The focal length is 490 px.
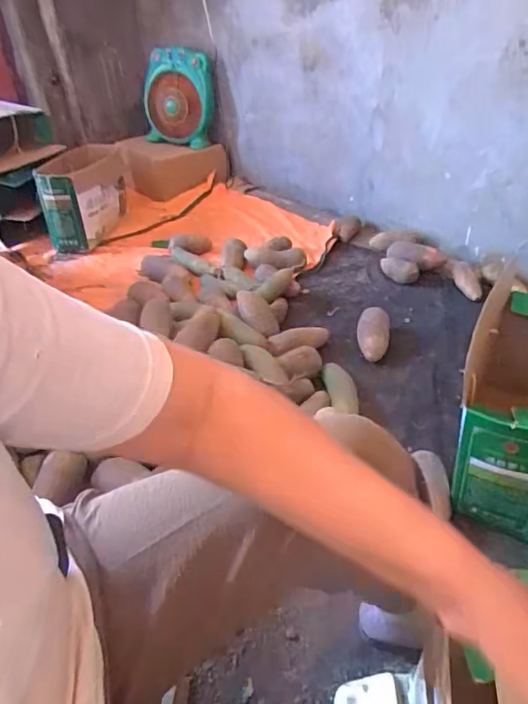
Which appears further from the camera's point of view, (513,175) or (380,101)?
(380,101)

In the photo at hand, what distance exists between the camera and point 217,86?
170.3 cm

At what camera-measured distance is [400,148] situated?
148.2 centimetres

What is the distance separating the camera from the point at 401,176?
4.979ft

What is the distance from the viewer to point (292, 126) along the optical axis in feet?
5.528

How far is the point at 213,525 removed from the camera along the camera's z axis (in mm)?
415

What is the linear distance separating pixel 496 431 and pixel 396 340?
0.549 meters

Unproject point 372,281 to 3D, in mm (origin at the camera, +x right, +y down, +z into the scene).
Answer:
(319, -210, 1423)

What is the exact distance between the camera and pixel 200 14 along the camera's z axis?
1522 millimetres

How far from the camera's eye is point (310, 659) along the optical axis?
2.339 ft

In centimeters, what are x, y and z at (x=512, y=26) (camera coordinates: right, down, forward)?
(57.5, -75.4, 107.4)

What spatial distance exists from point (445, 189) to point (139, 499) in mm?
1315

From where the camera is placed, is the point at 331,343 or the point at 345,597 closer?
the point at 345,597

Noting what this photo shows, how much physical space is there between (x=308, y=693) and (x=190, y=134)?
1717 mm

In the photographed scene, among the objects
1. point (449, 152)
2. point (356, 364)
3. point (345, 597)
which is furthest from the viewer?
point (449, 152)

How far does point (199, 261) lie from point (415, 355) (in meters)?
0.672

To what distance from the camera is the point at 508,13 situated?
42.34 inches

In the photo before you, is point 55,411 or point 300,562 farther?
point 300,562

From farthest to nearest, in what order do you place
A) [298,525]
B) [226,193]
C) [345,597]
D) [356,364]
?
[226,193], [356,364], [345,597], [298,525]

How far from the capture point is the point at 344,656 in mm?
707

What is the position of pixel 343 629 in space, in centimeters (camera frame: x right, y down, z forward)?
(11.5, 39.7, 72.7)

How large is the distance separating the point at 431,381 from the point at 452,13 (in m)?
0.920

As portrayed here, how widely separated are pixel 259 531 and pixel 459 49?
1320 millimetres
